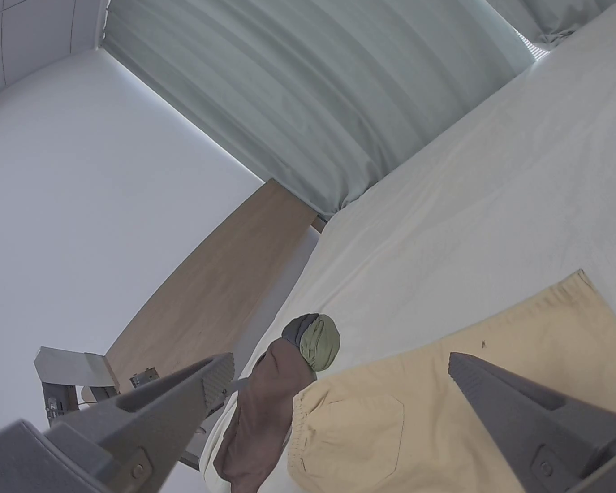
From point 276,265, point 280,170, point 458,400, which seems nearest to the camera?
point 458,400

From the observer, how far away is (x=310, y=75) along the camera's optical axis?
3.223ft

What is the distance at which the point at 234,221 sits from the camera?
1233mm

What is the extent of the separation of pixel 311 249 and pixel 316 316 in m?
0.80

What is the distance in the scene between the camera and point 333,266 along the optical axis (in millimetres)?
858

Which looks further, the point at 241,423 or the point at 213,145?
the point at 213,145

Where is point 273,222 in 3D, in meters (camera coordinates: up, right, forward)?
(0.135, -0.201, 1.344)

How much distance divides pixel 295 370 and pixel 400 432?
33.3 centimetres

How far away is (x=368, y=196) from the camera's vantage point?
1150 mm

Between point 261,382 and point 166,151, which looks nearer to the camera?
point 261,382

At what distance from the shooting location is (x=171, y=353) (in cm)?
82.0

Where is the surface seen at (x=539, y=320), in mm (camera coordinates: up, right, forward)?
(-85, 250, 173)

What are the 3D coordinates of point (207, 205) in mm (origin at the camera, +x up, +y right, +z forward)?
(223, -572, 1263)

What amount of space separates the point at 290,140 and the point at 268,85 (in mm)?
333

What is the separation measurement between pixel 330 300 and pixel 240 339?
0.54 metres

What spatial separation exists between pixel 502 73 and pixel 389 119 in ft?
1.84

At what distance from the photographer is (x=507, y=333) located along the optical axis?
0.20 m

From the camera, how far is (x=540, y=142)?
0.993 ft

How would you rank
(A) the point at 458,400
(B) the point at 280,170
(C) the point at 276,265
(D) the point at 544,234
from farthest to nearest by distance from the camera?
1. (B) the point at 280,170
2. (C) the point at 276,265
3. (D) the point at 544,234
4. (A) the point at 458,400

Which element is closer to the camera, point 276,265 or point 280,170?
point 276,265

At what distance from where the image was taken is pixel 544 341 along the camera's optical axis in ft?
0.51

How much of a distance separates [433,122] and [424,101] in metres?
0.11

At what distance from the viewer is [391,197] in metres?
0.86
